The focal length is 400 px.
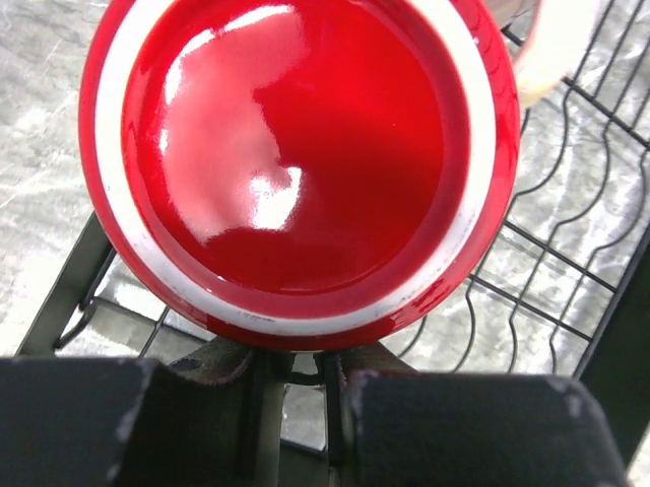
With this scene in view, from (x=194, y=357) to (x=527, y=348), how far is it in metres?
0.26

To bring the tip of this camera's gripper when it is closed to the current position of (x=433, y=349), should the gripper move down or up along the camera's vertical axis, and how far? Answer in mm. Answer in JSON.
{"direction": "down", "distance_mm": 48}

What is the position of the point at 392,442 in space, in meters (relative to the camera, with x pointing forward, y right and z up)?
(0.030, 0.005, -0.015)

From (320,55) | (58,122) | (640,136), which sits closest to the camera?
(320,55)

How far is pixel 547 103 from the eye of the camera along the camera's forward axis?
0.817ft

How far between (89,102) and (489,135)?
0.284 feet

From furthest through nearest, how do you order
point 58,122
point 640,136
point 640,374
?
1. point 640,136
2. point 640,374
3. point 58,122

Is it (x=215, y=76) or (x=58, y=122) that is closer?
(x=215, y=76)

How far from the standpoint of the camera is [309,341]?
0.09 metres

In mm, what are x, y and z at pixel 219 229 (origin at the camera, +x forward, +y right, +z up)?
(92, -24, 4)

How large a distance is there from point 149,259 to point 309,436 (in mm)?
187

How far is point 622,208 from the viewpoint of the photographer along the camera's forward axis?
0.28 metres

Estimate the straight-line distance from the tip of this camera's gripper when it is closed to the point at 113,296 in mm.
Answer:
112

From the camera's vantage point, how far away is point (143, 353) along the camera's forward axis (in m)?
0.20

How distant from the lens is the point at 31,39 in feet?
0.59

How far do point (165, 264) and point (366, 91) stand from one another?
0.06 meters

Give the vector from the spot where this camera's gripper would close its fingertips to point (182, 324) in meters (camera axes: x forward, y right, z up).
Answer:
(0.059, -0.068, -0.023)

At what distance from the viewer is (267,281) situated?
90mm

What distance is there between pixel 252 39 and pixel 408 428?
0.08 m

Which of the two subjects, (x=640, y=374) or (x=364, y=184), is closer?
(x=364, y=184)

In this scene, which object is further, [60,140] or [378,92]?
[60,140]

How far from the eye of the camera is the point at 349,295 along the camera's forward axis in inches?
3.45

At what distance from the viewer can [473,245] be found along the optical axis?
89mm

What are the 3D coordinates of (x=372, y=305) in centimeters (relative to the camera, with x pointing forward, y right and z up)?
(8.7, 1.1, -1.3)

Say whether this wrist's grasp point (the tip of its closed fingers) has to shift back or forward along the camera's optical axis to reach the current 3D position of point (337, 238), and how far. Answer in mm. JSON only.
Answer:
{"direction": "back", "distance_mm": 58}

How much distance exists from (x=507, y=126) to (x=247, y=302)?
2.69 inches

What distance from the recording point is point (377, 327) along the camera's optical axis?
88 mm
